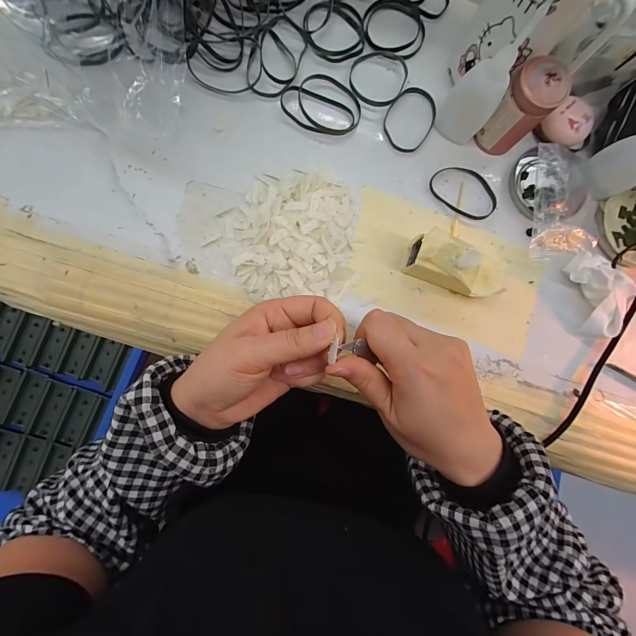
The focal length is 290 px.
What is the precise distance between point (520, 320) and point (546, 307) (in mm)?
31

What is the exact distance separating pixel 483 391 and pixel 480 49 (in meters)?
0.311

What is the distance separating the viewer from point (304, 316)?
20.6 centimetres

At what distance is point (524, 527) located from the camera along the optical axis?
17.6cm

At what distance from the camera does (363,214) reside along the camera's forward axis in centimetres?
28.8

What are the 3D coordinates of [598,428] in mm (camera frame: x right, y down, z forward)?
(270, 106, 281)

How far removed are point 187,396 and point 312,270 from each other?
0.144m

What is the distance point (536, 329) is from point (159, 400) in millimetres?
340

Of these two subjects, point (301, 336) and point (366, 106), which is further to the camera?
point (366, 106)

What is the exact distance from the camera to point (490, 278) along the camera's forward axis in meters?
0.256

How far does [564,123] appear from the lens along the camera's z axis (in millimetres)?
292

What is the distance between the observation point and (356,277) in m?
0.281

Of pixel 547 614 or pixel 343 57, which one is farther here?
pixel 343 57

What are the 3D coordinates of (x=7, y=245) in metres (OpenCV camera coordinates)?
(-0.271, -0.063, 0.256)

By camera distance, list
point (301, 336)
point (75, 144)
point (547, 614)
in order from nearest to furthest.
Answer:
point (301, 336)
point (547, 614)
point (75, 144)

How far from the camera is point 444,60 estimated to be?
30.5 cm

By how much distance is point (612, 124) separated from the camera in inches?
12.21

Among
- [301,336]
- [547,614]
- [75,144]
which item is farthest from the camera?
[75,144]

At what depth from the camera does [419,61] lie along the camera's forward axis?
12.16 inches

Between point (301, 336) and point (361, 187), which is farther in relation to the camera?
point (361, 187)

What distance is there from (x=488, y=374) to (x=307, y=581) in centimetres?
25.5

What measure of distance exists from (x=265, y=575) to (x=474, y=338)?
29.2cm

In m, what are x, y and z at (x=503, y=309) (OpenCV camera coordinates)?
(0.185, -0.008, 0.293)
